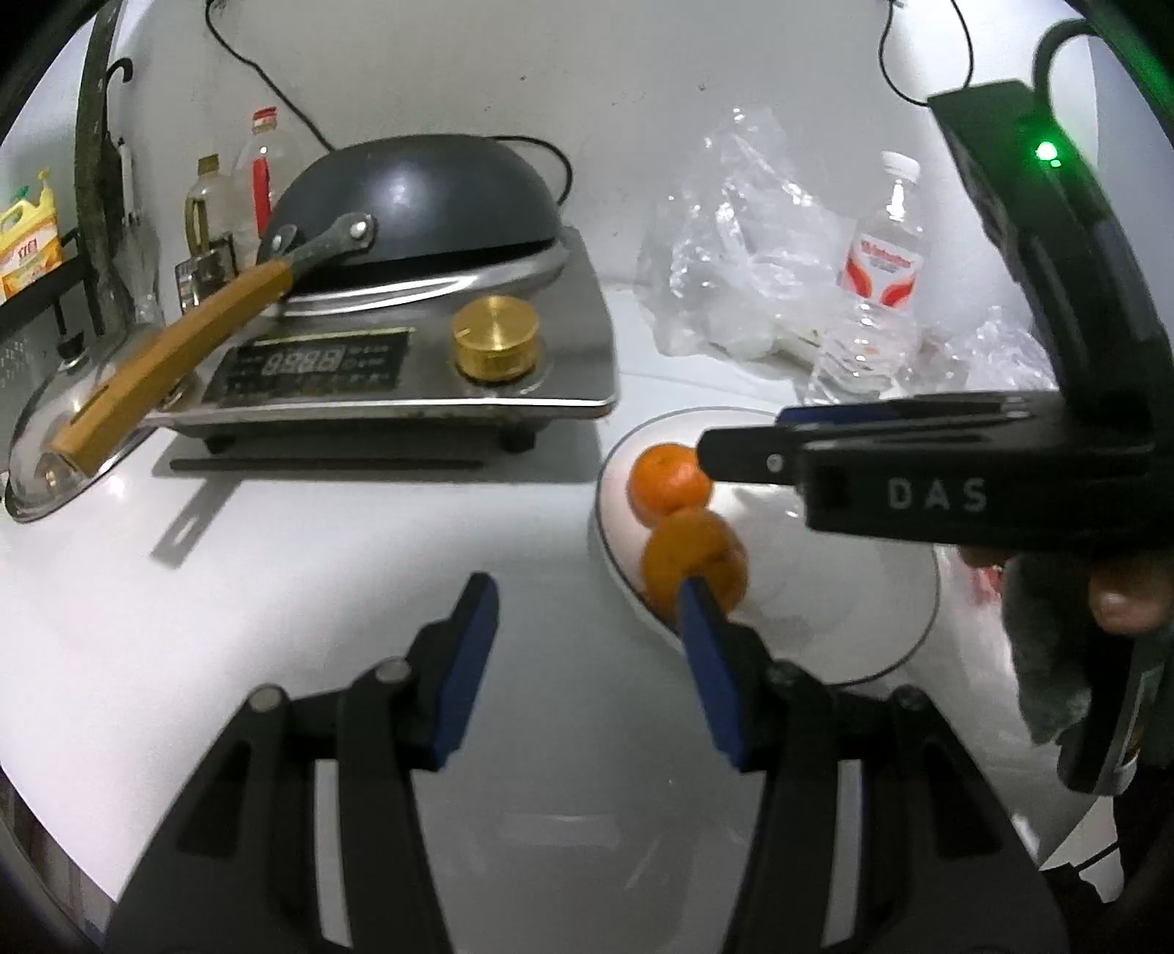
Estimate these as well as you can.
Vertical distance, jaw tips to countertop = 52 mm
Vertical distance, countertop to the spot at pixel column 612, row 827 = 0 mm
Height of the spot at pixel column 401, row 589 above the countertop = 0 mm
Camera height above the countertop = 162 mm
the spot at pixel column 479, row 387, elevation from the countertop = 65 mm
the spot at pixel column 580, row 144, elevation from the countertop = 189 mm
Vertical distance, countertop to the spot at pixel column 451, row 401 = 62 mm
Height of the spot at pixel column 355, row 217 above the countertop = 131 mm
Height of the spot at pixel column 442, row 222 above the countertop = 119 mm
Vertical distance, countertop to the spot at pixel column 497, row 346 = 87 mm
